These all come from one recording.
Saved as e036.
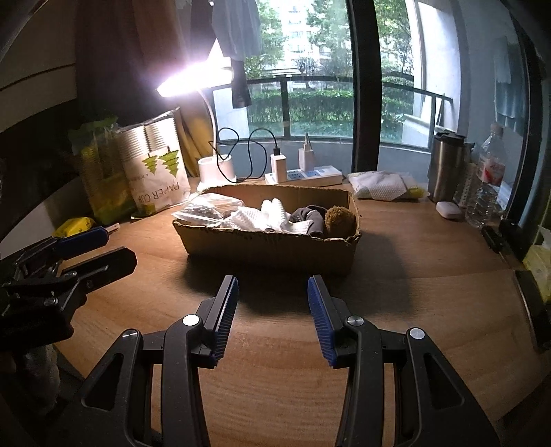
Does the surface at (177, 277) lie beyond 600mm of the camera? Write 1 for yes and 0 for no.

0

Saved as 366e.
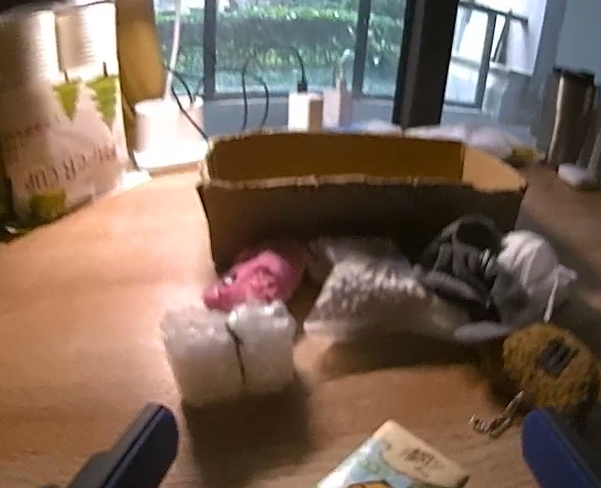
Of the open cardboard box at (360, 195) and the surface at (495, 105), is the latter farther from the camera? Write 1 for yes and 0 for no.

1

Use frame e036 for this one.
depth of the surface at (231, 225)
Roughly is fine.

Roughly 275mm.

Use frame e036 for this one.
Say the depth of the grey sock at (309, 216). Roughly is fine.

Roughly 303mm.

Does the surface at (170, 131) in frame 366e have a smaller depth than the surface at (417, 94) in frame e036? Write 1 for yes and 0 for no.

1

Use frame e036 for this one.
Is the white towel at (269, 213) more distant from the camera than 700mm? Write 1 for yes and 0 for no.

0

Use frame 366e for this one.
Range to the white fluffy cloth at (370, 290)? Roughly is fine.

Roughly 243mm.

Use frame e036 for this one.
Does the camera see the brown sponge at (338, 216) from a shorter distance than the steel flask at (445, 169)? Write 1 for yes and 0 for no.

1

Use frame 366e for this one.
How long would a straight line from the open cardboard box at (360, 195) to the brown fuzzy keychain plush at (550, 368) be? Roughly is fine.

Roughly 170mm.

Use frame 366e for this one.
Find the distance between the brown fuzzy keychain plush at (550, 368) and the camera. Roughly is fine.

Roughly 188mm.

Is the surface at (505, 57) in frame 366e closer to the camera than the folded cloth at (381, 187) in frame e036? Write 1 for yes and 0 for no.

0

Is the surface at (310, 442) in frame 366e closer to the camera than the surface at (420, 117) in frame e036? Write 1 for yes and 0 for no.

1

